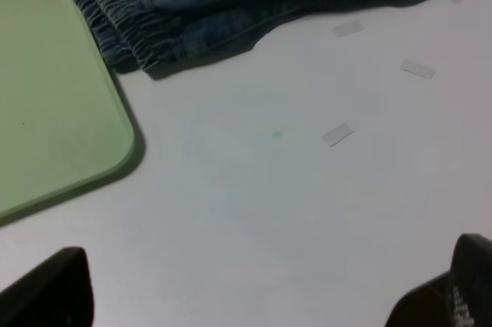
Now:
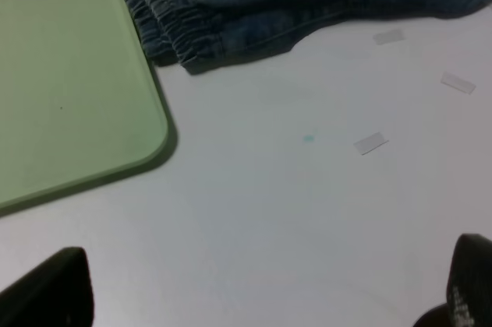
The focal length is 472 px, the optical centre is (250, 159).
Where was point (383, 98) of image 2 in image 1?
[346, 89]
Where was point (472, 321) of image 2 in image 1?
on the gripper
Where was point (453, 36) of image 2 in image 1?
[410, 23]
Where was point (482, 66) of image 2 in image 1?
[439, 51]
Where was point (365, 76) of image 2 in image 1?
[327, 69]
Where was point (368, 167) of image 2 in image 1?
[337, 158]
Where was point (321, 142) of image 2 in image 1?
[289, 138]
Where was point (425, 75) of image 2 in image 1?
[385, 63]
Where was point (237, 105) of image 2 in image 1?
[203, 107]
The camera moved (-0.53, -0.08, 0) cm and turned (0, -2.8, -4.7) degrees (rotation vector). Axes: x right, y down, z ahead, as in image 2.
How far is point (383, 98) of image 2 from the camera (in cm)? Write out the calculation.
Match in image 1: (346, 89)
Lens distortion: small
Corrected for the turn = (346, 89) rotated by (0, 2.8, 4.7) degrees = (376, 97)
Parallax in x = 376 - 383 = -7 px, too small to triangulate
Depth by eye ~ 38.6 cm
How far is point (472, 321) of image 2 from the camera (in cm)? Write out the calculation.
Match in image 1: it moves with the camera, so can't triangulate
Depth by eye ~ 8.8 cm
